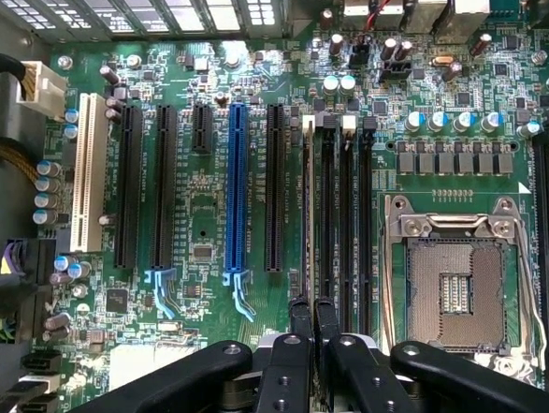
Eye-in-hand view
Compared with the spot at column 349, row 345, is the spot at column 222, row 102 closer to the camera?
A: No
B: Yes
A: No
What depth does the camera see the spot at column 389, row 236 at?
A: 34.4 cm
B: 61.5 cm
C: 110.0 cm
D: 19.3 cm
D: 19.3 cm
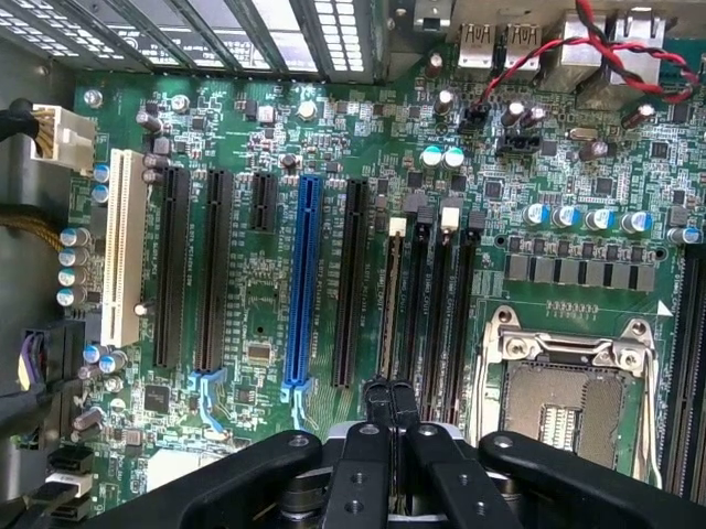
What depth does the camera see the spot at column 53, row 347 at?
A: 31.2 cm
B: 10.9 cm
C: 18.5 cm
C: 18.5 cm
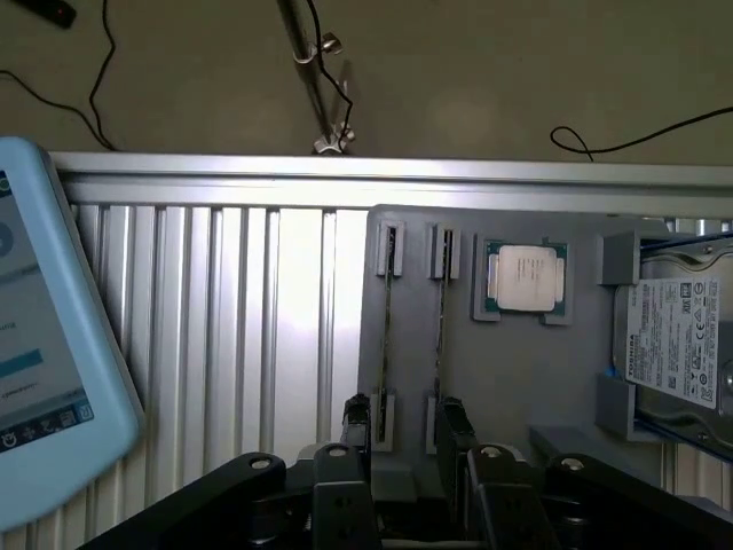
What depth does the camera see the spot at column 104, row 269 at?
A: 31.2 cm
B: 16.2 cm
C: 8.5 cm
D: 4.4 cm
A: 31.2 cm
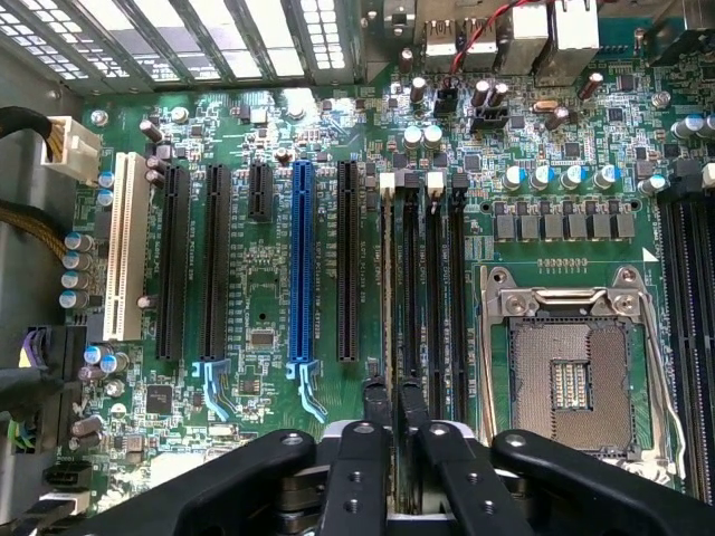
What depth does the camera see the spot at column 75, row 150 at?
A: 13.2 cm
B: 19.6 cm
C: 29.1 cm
B: 19.6 cm
